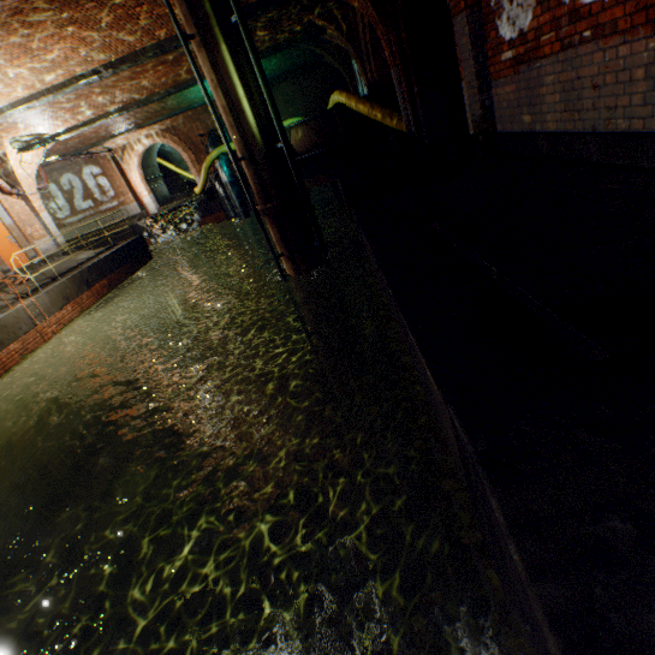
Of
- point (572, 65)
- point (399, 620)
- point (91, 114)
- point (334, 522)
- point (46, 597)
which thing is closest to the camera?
point (572, 65)

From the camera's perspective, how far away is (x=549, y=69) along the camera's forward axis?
12.9 feet

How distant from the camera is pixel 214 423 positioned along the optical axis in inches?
494

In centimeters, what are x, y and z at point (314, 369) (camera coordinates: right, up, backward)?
(-43, -142, -1300)

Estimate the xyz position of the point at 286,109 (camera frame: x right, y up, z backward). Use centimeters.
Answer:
(-238, 1282, -2264)

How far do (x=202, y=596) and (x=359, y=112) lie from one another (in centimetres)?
1349

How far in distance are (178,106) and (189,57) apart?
42.2 feet

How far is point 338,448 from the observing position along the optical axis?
930 cm

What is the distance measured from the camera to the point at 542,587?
3.98 feet

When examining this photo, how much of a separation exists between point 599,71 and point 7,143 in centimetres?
1750

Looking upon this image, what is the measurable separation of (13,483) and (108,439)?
2881mm

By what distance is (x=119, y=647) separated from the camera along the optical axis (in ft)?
23.8

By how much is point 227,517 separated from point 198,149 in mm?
21751

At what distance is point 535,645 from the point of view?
4.66 feet

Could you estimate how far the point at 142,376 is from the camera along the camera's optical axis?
1524 cm

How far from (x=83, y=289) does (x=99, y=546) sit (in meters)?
8.58

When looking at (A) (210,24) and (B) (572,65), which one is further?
(A) (210,24)

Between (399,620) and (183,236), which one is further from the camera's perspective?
(183,236)

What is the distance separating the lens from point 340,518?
7662 mm

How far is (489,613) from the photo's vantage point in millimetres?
2286

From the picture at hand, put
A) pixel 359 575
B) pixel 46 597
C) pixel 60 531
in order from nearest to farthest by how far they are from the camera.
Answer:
pixel 359 575
pixel 46 597
pixel 60 531

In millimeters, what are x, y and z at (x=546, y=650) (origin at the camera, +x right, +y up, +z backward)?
(698, -1030, -1213)

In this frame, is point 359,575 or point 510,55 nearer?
point 510,55
